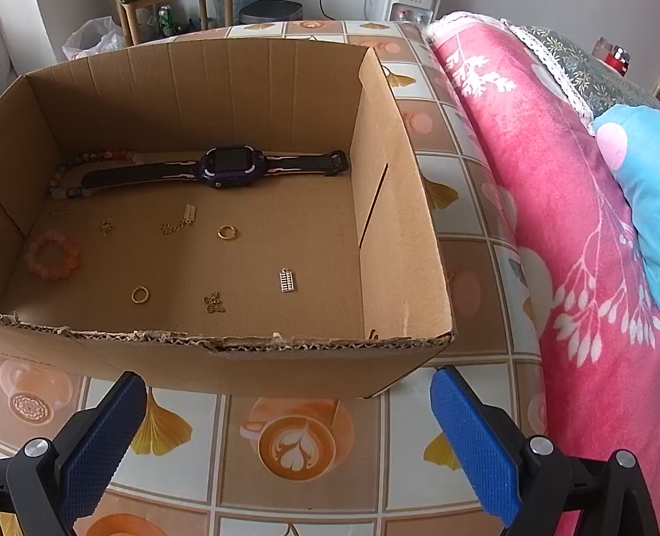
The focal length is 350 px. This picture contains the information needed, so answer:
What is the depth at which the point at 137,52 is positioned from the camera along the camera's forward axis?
0.684 feet

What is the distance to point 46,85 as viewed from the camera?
20.5 cm

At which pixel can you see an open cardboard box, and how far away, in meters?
(187, 356), 0.118 meters

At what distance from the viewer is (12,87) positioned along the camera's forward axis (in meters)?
0.17

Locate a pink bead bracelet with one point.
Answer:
(52, 256)

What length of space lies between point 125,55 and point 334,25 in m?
0.42

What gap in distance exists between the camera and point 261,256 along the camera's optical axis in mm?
252

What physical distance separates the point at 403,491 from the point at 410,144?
0.642 ft

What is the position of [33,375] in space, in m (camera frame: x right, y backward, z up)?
(-0.210, -0.178, -0.078)

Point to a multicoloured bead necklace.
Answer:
(71, 163)

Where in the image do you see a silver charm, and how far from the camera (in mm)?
(287, 280), 245 mm

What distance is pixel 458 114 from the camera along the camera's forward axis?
381 millimetres

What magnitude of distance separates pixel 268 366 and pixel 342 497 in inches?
4.48

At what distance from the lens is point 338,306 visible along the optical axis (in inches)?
9.48

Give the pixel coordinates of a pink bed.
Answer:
[605,241]

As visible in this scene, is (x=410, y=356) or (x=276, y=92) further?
(x=276, y=92)

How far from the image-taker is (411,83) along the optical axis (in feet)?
1.31

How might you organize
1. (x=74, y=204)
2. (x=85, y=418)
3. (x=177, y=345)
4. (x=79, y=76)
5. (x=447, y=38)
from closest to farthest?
1. (x=85, y=418)
2. (x=177, y=345)
3. (x=79, y=76)
4. (x=74, y=204)
5. (x=447, y=38)

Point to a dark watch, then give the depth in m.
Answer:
[227, 167], 0.274 m

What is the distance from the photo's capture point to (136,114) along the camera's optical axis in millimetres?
255

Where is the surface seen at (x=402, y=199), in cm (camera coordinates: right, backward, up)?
(3.6, -16.8, 3.3)

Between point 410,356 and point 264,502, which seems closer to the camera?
point 410,356

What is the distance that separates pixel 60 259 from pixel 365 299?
24.2 centimetres
